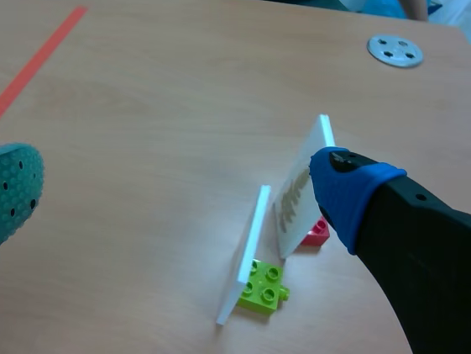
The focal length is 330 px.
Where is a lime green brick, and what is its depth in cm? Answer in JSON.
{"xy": [263, 293], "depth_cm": 24.2}
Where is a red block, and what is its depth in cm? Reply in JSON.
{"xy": [318, 234], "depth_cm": 27.3}
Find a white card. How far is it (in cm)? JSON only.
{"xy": [296, 206], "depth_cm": 25.2}
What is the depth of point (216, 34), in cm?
47.8
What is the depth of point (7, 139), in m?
0.340
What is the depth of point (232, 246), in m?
0.283
